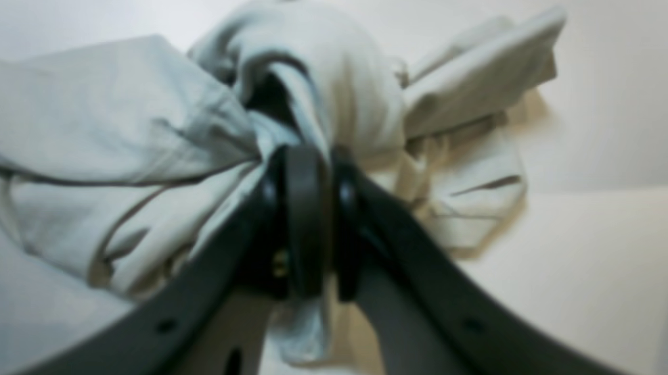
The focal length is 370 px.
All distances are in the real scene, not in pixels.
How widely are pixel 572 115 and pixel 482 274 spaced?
109 millimetres

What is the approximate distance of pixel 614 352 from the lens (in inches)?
8.73

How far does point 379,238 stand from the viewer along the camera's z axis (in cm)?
8.2

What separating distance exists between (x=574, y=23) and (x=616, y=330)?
18.6cm

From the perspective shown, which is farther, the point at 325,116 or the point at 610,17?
the point at 610,17

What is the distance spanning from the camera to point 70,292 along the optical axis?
0.646 feet

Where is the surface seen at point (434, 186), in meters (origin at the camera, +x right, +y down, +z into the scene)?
(0.052, 0.000, 0.194)

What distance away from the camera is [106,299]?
197mm

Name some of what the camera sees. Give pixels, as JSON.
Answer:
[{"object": "t-shirt", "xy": [93, 131]}]

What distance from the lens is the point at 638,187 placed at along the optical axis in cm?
22.6

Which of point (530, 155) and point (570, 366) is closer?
point (570, 366)

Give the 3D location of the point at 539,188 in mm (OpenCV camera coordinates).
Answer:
(120, 1, 221)

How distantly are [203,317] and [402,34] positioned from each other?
0.660 feet

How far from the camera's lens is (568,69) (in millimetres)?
225

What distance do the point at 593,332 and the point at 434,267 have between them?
0.701ft

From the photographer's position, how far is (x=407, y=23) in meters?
0.217

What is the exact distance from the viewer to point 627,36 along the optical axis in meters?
0.229

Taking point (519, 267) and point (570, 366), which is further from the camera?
point (519, 267)
